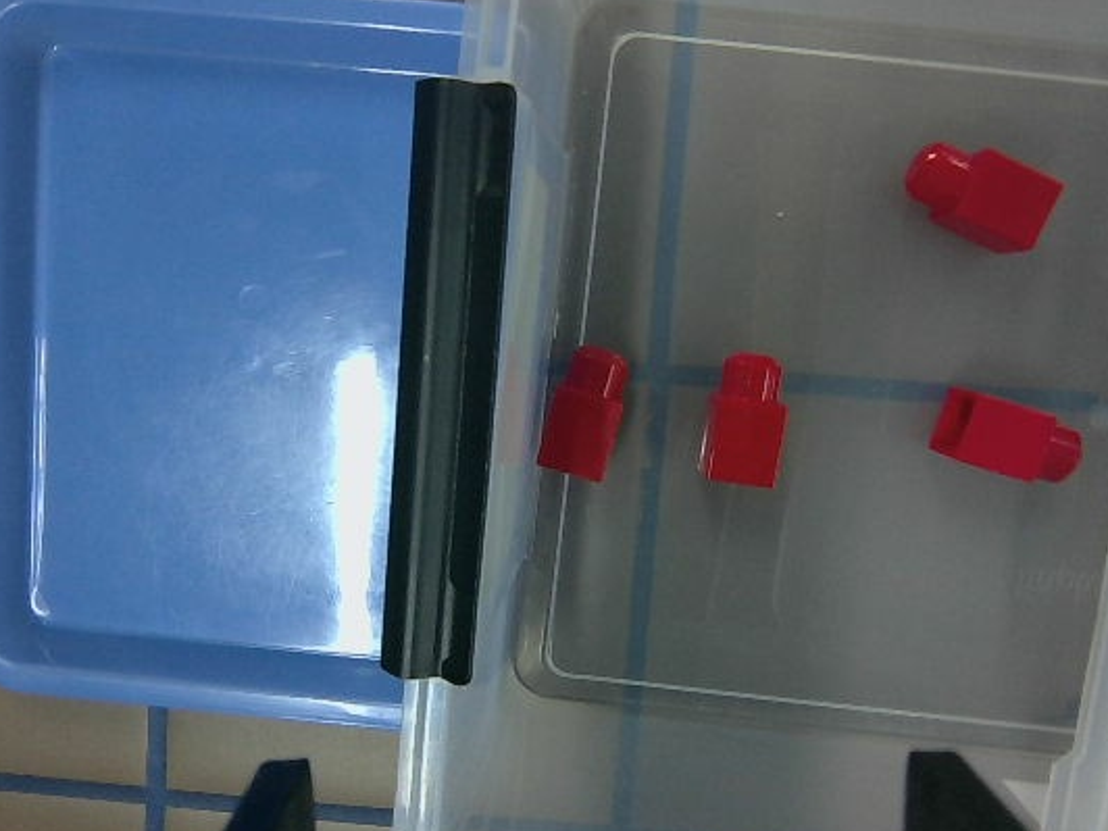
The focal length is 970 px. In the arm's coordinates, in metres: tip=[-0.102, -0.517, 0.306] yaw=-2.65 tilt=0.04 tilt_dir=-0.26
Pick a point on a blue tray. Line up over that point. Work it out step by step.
Blue tray: at (182, 155)
Spot straight below the gripper: (578, 494)
Gap right in the picture ≈ -0.181 m
Gap up in the picture ≈ 0.164 m
Picture right, in the arm's axes = (cos(yaw), sin(yaw)) = (cos(-2.65), sin(-2.65)) = (-0.882, -0.472)
Picture up, in the arm's axes = (-sin(yaw), cos(yaw)) = (0.472, -0.882)
Move = gap right * picture right + gap up * picture up = -0.181 * (-0.882, -0.472) + 0.164 * (0.472, -0.882) = (0.237, -0.059) m
Goal = tip + move = (-0.102, -0.517) + (0.237, -0.059) = (0.135, -0.576) m
Distance to move = sqrt(0.237^2 + (-0.059)^2) = 0.244 m
Already lined up (within 0.02 m)? 0.244 >= 0.02, so no
